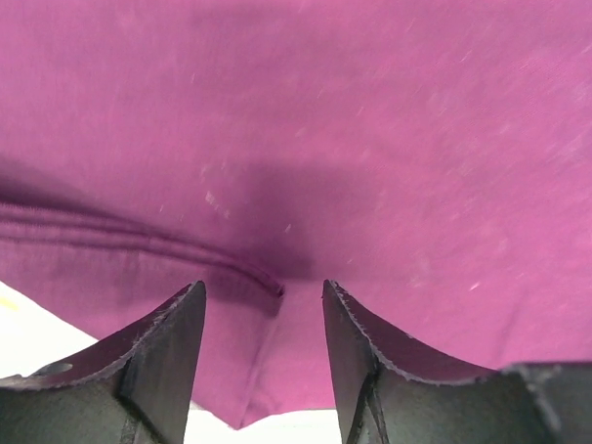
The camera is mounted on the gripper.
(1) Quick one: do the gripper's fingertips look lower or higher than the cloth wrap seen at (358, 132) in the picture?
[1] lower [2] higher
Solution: 1
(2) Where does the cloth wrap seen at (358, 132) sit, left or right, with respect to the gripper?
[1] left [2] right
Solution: 2
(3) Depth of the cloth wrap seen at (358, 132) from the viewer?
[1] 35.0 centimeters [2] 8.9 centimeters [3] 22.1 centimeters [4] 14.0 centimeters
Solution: 4
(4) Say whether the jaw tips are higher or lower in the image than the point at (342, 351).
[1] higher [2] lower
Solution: 1
